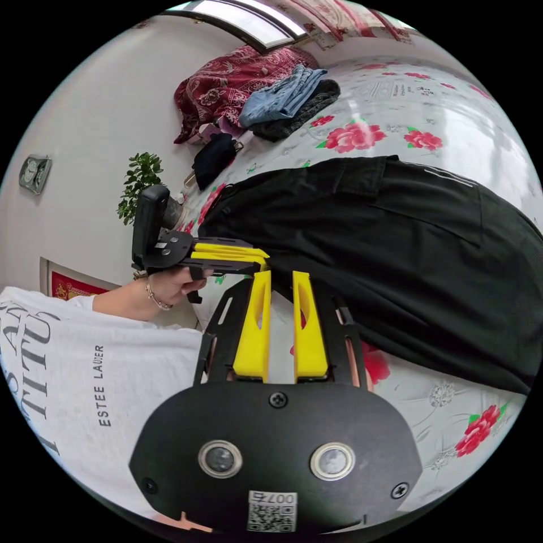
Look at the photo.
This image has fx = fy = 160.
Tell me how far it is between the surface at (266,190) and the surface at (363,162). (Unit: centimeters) Looks like 22.3cm.
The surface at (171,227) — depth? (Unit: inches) The depth is 34.8in.
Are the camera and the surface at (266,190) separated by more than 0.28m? Yes
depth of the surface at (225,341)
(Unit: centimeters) Somewhere near 7.1cm.
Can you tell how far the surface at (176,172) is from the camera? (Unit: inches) The depth is 41.6in.
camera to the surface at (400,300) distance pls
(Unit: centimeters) It's 15.1cm away.
